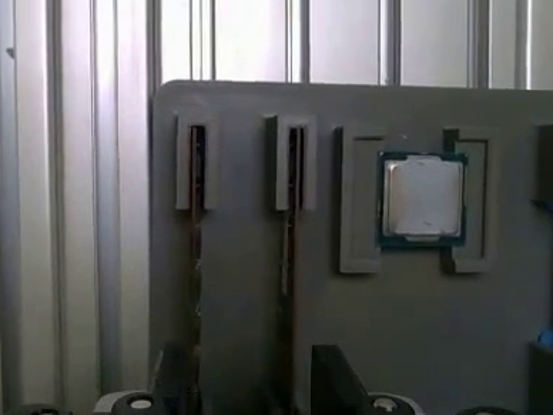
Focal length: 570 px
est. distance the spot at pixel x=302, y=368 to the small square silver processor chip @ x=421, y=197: 8 cm
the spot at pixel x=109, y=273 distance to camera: 22 cm
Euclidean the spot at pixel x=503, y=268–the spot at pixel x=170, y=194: 14 cm
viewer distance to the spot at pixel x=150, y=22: 22 cm
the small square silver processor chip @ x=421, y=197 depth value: 23 cm
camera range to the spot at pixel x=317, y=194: 23 cm
